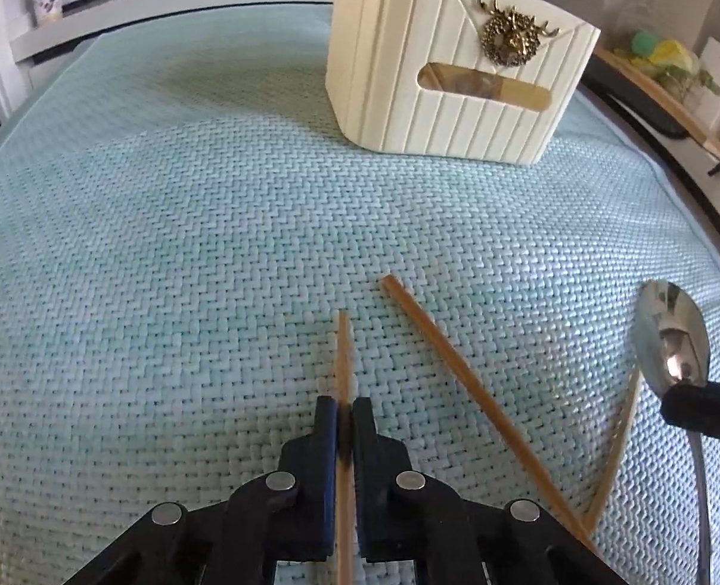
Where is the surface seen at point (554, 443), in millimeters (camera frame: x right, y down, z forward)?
(83, 62, 130)

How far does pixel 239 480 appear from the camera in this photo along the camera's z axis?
109 mm

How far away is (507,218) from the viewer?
0.676ft

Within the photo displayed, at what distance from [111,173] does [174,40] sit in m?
0.300

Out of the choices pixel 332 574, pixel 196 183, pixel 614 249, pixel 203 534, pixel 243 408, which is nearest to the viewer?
pixel 203 534

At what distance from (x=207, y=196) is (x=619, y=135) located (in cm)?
51.1

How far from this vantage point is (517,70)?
0.589 feet

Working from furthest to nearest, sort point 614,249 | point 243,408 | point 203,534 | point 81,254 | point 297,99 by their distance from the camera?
point 297,99
point 614,249
point 81,254
point 243,408
point 203,534

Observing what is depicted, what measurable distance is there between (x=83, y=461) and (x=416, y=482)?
12.2 cm

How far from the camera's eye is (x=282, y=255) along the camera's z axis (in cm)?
16.7

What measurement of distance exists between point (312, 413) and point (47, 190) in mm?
227

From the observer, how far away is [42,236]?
0.502 feet

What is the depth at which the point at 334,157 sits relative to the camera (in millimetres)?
218

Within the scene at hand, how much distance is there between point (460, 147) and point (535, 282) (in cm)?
10.6

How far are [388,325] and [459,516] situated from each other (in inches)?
3.87

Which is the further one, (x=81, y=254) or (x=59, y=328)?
(x=81, y=254)

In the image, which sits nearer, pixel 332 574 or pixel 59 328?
pixel 332 574

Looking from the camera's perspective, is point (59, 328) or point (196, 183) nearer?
point (59, 328)

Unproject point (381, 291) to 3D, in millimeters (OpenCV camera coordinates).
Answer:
(10, 0, 163)

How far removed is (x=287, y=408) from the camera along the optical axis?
12.7 cm

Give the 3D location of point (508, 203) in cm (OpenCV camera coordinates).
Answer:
(9.5, -5.7, 21.7)

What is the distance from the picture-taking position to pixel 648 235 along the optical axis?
0.804 feet

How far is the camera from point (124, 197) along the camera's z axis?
17.7 centimetres
